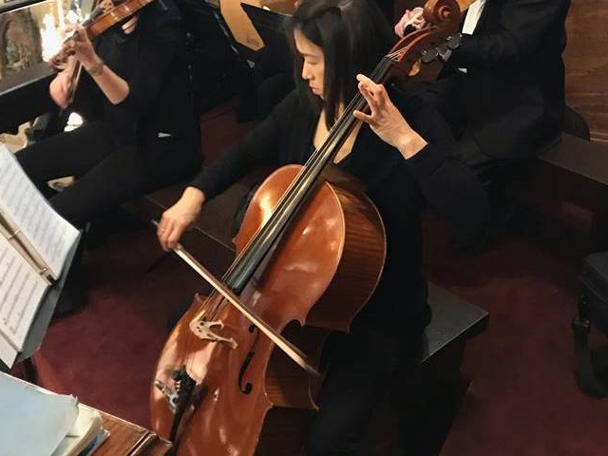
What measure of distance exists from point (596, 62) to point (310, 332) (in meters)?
1.74

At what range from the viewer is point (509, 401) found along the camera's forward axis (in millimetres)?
1810

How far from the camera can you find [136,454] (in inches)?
31.6

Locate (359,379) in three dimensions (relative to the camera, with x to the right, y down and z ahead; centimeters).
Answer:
(10, 28, 141)

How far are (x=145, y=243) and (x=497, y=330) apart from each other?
3.86 feet

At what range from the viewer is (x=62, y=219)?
146 centimetres

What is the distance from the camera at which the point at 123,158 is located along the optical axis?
2.12 m

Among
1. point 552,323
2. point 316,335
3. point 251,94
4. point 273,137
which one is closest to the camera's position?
point 316,335

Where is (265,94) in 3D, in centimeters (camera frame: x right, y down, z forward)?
(-13, -44, 248)

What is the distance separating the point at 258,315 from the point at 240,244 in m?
0.18

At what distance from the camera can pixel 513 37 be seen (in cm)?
190

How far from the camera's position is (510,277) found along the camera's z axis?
220cm

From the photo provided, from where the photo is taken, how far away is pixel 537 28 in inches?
74.3

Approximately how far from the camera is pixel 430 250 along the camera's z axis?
2328mm

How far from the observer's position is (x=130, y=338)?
2112 millimetres

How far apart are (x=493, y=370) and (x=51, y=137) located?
1.47m

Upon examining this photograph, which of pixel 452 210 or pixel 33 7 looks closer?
pixel 452 210

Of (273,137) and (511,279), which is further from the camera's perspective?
(511,279)

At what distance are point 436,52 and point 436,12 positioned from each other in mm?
70

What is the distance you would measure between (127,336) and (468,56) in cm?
119

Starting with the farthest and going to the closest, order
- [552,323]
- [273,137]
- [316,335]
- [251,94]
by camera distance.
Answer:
1. [251,94]
2. [552,323]
3. [273,137]
4. [316,335]

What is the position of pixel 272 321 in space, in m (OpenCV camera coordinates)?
(-0.05, 0.16, 1.31)

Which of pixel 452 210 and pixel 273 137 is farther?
pixel 273 137
